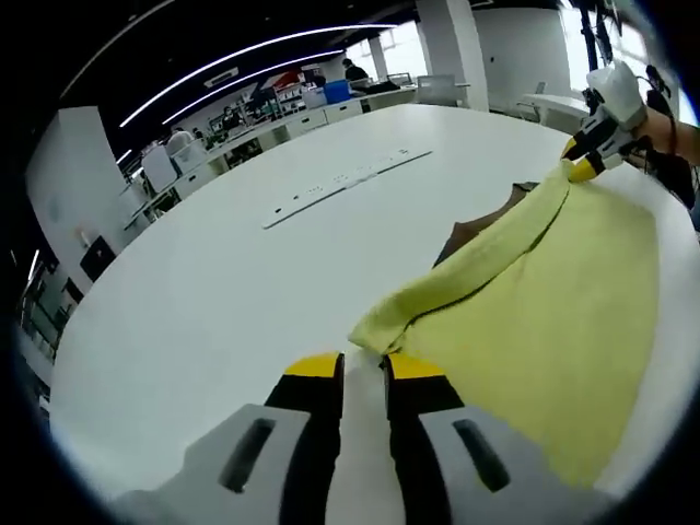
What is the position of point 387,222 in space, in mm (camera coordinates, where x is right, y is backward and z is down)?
(28, -233, -36)

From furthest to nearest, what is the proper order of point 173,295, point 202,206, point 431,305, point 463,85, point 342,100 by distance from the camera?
1. point 463,85
2. point 342,100
3. point 202,206
4. point 173,295
5. point 431,305

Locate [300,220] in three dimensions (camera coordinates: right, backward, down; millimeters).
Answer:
(-75, -280, -46)

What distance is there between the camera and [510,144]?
33.5cm

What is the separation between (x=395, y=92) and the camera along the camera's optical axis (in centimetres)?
211.3

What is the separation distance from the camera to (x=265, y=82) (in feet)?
14.049

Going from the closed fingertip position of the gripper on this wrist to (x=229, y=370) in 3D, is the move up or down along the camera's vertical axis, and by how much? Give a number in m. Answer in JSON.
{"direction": "down", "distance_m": 0.037}

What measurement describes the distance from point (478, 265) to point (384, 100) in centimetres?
300.7

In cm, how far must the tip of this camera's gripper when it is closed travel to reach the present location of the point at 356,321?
3.3

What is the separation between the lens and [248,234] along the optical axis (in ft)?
0.953

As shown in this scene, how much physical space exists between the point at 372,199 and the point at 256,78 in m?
6.538

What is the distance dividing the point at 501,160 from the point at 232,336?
16.51 inches

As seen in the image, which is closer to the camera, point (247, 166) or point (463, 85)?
point (247, 166)

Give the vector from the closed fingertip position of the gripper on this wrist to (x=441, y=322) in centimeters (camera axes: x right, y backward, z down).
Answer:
(5.2, -0.8, -1.1)

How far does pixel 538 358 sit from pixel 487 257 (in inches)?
3.17

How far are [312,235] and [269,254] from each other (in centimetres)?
5.2

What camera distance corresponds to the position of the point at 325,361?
4.00 inches

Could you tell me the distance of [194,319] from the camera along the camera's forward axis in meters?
0.191

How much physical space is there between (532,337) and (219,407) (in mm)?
217

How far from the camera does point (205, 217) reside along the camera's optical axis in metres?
0.410

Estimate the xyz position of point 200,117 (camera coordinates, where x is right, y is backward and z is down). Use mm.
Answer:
(-4077, -4009, -3568)

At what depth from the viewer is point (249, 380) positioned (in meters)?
0.135

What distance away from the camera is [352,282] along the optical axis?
0.185 metres

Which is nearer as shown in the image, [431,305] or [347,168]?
[431,305]

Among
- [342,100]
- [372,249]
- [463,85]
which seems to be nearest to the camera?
[372,249]

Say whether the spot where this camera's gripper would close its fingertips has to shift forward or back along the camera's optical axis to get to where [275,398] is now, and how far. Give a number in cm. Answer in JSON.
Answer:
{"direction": "back", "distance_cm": 5.2}

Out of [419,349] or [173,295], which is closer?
[419,349]
